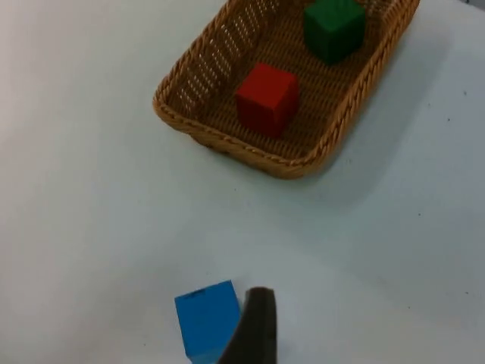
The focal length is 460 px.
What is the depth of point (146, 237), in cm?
47.3
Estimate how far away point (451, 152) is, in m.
0.48
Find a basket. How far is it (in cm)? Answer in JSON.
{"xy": [318, 98], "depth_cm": 52.4}
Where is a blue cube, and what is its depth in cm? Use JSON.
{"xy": [206, 314], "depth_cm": 37.7}
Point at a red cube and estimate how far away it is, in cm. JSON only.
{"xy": [265, 99], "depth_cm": 46.4}
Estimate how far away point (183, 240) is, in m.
0.47
